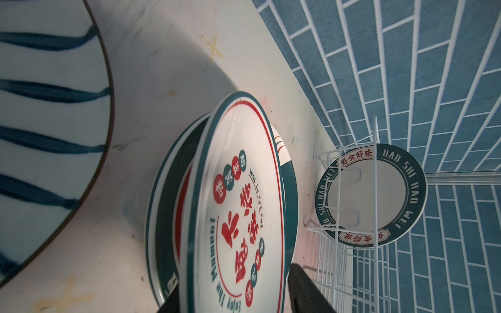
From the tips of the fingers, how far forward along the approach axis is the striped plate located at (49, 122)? In the pointing direction, the distance still to close between the jaws and the striped plate located at (49, 122) is 3.0cm.
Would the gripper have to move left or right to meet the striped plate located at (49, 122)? Compared with the jaws, the striped plate located at (49, 122) is off to the left.
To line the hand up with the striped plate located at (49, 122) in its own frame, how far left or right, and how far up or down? The in-plane displacement from the gripper axis to the striped plate located at (49, 122) amounts to 9.8cm left and 6.9cm up.
